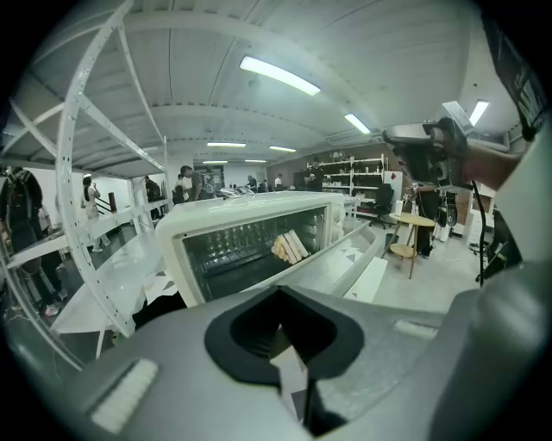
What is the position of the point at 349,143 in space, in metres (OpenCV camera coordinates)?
(2.555, -2.776, 3.829)

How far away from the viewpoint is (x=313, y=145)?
4.698 metres

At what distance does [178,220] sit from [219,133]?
4.748m

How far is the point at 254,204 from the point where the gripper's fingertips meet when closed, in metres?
0.134

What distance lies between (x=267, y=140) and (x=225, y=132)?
5.399 ft

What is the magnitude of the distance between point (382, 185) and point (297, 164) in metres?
3.287

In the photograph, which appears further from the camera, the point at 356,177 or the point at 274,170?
the point at 274,170

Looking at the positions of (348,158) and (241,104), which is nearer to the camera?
(241,104)

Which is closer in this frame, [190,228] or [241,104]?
[190,228]

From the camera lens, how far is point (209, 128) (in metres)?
3.036

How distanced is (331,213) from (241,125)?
13.336 feet

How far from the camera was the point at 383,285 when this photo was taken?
3.941ft

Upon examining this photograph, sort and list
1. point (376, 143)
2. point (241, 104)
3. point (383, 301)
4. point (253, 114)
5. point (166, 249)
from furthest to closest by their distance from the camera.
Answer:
point (376, 143)
point (253, 114)
point (241, 104)
point (383, 301)
point (166, 249)

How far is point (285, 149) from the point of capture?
4749 mm

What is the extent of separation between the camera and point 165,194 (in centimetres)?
203.8

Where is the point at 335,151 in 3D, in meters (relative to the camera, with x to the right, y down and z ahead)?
(2.222, -2.688, 4.330)

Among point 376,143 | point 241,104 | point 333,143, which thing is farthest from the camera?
point 333,143

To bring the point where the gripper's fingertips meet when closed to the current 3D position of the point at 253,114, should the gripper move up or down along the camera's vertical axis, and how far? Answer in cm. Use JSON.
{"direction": "up", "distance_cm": 266.7}

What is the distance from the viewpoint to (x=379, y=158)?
10.866ft

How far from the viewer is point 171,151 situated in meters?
3.783

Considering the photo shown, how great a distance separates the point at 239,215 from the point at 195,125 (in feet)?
13.701

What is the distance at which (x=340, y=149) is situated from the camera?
13.973 ft

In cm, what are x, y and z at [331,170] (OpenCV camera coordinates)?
(201.8, -192.7, 443.8)

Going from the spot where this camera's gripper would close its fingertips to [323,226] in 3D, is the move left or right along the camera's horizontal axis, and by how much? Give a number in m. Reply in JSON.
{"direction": "right", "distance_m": 0.120}

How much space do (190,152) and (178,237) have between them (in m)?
5.987

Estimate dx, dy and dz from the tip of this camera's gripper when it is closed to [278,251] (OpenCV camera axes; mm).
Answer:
(-6, 32, 250)

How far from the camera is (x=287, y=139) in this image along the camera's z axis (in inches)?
170.67
